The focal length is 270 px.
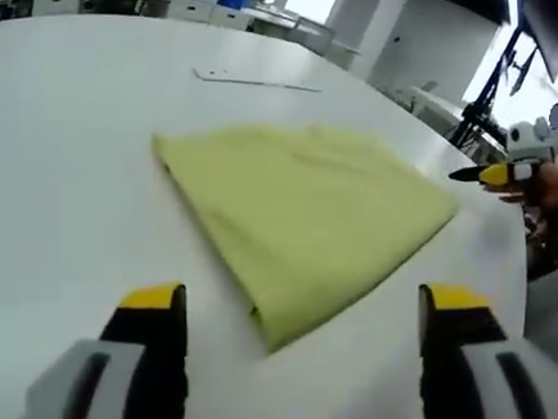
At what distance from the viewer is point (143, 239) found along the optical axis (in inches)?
6.44

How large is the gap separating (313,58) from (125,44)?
739mm

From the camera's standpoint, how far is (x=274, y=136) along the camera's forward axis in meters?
0.312

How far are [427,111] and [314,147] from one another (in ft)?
8.020

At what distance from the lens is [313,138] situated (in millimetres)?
347

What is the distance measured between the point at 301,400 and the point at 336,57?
407.0 cm

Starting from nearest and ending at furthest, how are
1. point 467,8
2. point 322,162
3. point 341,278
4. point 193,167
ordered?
1. point 341,278
2. point 193,167
3. point 322,162
4. point 467,8

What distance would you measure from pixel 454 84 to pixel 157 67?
510.2cm

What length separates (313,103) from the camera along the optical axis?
1.581 feet

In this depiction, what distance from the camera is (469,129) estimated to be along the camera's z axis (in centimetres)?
86.4

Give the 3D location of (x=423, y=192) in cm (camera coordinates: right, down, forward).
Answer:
(20.9, -2.1, 35.4)

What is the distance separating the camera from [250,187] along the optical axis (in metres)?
0.232

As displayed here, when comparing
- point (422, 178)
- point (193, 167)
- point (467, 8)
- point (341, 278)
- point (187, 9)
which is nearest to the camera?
point (341, 278)

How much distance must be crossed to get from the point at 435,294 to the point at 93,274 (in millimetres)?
176

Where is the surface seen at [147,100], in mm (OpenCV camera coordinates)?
(-167, -128, 288)

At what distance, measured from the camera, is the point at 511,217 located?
1.527 feet

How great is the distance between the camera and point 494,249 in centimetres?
31.8

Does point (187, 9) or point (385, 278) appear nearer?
point (385, 278)

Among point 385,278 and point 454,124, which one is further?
point 454,124

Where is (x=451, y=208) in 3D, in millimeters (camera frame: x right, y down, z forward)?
(260, 6, 352)

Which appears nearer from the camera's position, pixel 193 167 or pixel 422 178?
pixel 193 167

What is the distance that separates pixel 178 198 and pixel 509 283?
41.8 centimetres

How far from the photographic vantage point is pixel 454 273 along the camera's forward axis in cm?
24.6
